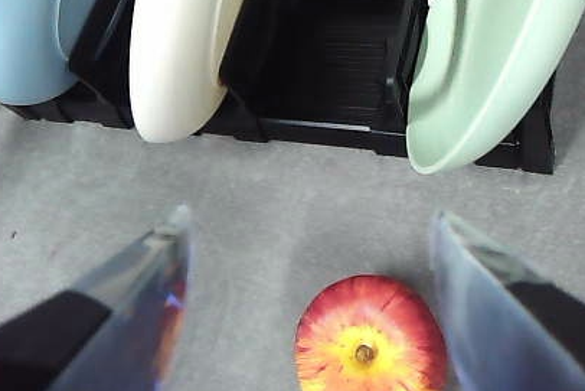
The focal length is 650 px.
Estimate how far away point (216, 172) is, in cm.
43.2
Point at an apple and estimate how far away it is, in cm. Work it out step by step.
Pixel: (371, 351)
Opposite edges: (302, 314), (443, 387)
Span in pixels = sqrt((443 - 302)**2 + (387 - 314)**2) = 159 px
Actual span ~ 7.0 cm
Depth = focal length * actual span / span in pixels = 650 * 7.0 / 159 = 28.6 cm
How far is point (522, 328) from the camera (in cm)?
9.1
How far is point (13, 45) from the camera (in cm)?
36.1
